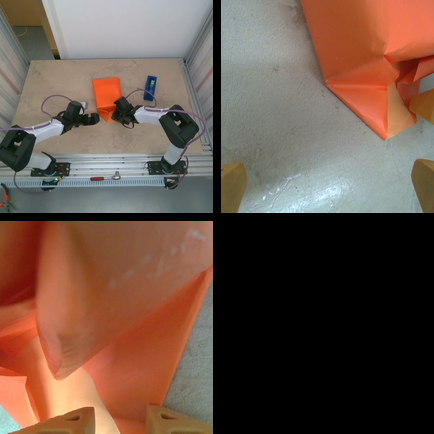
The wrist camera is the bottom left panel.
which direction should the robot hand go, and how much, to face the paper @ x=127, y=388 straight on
3 mm to the right; 11 mm up
